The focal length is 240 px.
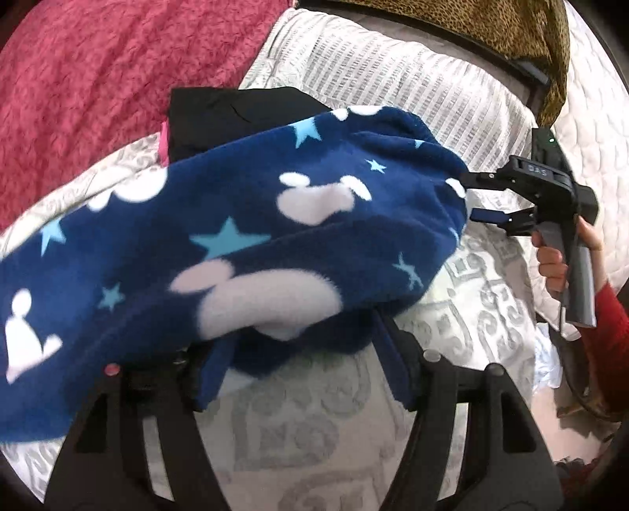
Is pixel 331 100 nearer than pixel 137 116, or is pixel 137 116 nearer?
pixel 137 116

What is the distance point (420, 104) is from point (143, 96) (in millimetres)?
462

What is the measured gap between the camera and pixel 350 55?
1.129ft

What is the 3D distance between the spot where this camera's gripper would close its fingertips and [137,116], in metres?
0.366

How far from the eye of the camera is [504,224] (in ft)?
0.602

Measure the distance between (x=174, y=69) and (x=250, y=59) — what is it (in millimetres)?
170

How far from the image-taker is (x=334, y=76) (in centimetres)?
36.8

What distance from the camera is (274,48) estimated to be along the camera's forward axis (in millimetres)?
350

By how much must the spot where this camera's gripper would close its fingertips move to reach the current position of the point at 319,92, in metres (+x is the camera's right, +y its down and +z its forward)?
(0.025, -0.339, 0.261)

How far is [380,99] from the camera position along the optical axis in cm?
36.6

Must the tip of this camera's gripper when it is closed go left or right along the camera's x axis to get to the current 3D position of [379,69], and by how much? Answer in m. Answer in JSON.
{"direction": "right", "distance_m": 0.138}

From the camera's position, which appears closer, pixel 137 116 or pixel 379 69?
pixel 137 116

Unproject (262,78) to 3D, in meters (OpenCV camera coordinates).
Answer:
(-0.085, -0.339, 0.379)

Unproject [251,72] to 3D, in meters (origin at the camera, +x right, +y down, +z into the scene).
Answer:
(-0.107, -0.354, 0.371)

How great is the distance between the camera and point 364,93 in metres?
0.370

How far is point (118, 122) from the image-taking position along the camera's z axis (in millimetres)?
228

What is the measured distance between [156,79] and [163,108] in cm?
5.5

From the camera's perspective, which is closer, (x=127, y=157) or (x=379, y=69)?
(x=127, y=157)

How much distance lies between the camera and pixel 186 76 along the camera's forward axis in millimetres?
285

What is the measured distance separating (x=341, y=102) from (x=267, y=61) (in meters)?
0.172

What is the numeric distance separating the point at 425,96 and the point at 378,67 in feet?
0.335

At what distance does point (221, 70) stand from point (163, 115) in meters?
0.145

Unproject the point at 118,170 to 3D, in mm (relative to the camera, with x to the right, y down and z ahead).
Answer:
(-260, -113, 247)

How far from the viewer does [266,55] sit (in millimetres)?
357
